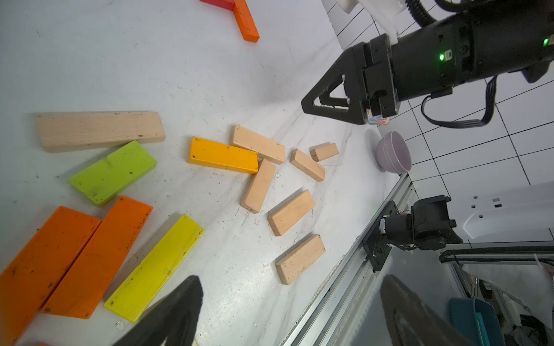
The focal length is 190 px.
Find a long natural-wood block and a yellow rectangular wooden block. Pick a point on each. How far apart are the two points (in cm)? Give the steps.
Long natural-wood block: at (100, 130), depth ≈ 18.4 cm
Yellow rectangular wooden block: at (156, 267), depth ≈ 18.2 cm
Offset in the image plane ≈ 13.2 cm
Depth offset = 18.4 - 18.2 = 0.2 cm
Straight-line distance = sqrt(offset in the image plane^2 + depth offset^2) = sqrt(13.2^2 + 0.2^2) = 13.2 cm
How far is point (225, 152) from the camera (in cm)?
25.8
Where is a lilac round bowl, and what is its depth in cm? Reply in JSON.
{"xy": [392, 152], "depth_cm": 50.1}
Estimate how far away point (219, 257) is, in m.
0.232
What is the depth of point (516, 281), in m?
0.669
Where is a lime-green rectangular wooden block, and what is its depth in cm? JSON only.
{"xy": [112, 173], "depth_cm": 18.1}
